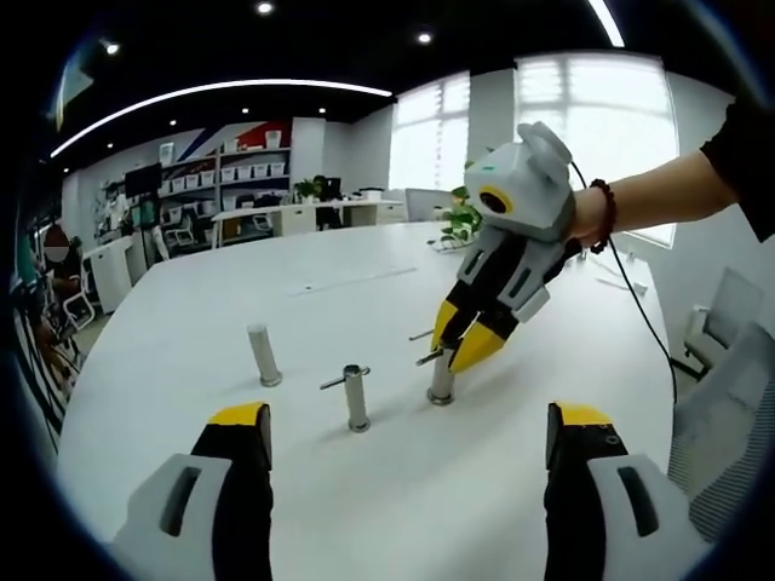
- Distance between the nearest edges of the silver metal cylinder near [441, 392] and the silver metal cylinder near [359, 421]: 6.2 cm
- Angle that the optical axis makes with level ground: 23°
